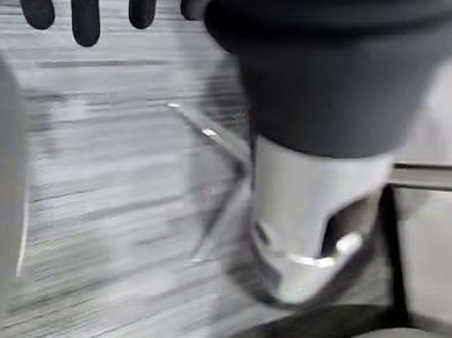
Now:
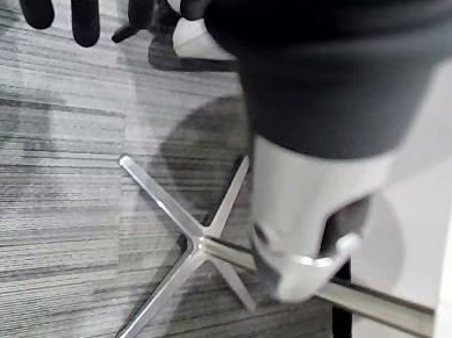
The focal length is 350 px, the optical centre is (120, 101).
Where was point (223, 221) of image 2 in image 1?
hidden
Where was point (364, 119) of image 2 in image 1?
on the gripper
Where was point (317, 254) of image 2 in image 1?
on the gripper
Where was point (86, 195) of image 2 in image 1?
[146, 139]
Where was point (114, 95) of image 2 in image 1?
[157, 44]
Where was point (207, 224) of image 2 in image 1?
hidden
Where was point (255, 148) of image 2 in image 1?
on the gripper
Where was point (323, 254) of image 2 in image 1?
on the gripper
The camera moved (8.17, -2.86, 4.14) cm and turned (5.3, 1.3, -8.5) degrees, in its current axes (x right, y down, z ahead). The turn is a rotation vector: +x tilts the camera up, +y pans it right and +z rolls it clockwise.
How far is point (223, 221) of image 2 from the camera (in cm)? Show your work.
In image 1: hidden, so can't triangulate
Depth by eye ≈ 69.4 cm
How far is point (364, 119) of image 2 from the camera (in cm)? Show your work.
In image 1: it moves with the camera, so can't triangulate
Depth by eye ≈ 5.3 cm
